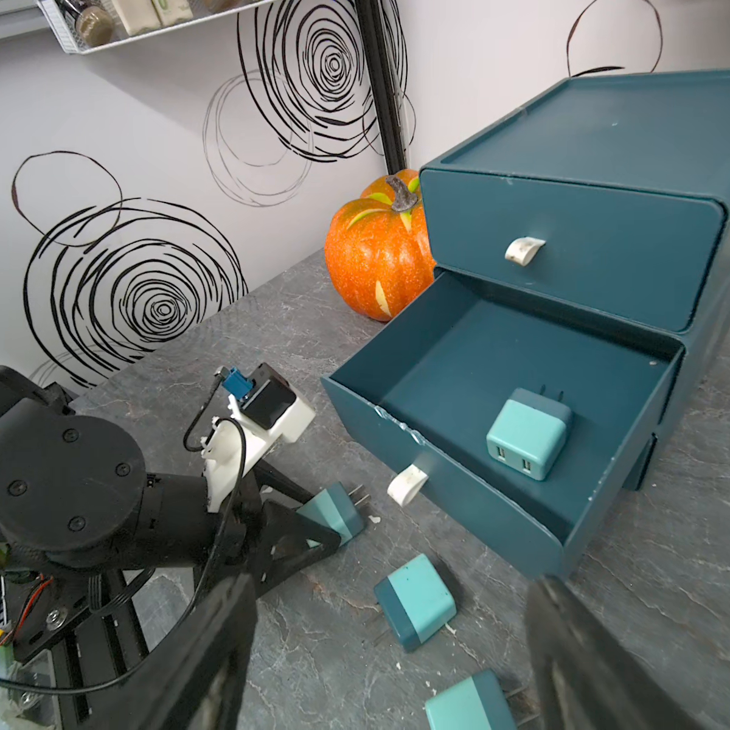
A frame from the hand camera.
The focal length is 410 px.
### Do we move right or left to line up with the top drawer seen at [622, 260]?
right

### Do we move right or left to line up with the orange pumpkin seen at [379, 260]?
left

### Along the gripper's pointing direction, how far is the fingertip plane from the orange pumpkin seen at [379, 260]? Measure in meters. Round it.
0.41 m

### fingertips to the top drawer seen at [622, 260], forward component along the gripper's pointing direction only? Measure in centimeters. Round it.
17 cm

